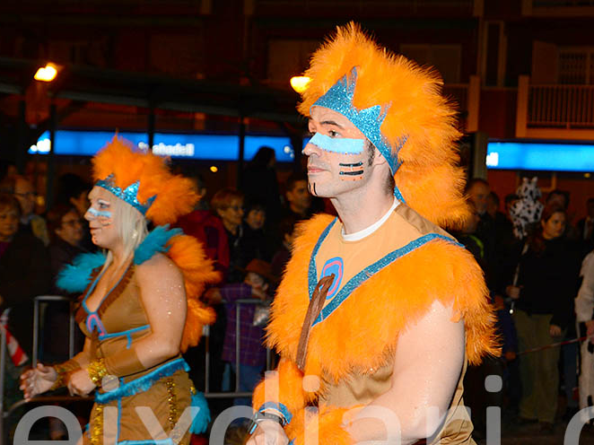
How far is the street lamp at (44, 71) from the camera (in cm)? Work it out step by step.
Endpoints: (35, 73), (58, 73)
Actual size ~ 23.9 cm
Size in pixels = 58 - 35 = 23 px
Focal length ~ 990 px
Depth = focal length * actual size / size in pixels = 990 * 23.9 / 23 = 1028.7 cm
